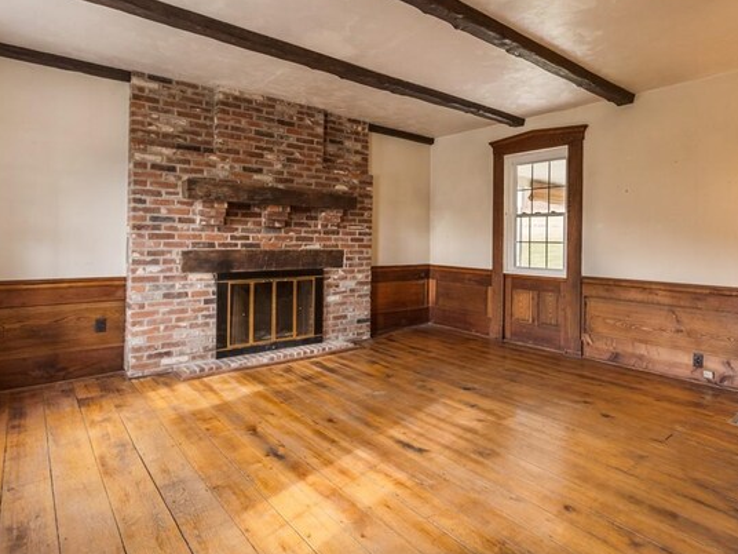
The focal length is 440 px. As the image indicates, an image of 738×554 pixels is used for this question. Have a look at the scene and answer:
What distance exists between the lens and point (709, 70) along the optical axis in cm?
375

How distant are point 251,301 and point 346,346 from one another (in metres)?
1.15

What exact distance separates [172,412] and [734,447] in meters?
3.56

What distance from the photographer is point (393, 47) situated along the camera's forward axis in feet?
10.8

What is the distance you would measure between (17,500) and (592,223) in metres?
5.03

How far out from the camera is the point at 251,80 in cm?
393

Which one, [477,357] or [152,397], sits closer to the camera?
[152,397]

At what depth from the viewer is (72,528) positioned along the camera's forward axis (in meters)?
1.78

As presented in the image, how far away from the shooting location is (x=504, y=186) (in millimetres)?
5396

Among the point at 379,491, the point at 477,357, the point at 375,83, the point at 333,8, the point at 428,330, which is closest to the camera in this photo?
the point at 379,491

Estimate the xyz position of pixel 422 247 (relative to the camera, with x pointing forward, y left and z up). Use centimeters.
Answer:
(621, -73, 41)

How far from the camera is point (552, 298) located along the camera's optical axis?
4988 millimetres

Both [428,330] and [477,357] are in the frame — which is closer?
[477,357]

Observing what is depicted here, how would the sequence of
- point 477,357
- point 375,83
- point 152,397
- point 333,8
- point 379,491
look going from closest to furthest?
point 379,491
point 333,8
point 152,397
point 375,83
point 477,357

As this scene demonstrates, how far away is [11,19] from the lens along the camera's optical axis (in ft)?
9.30

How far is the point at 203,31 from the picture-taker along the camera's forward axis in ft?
9.36

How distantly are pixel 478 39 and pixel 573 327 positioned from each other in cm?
308

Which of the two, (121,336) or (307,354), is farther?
(307,354)

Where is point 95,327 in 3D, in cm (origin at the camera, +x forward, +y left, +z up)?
(368, 235, -43)

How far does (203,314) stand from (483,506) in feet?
9.87

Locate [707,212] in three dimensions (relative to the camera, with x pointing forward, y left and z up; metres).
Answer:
(3.93, -2.92, 0.55)

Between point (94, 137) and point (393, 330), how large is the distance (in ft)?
12.9

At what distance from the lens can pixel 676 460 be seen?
251cm
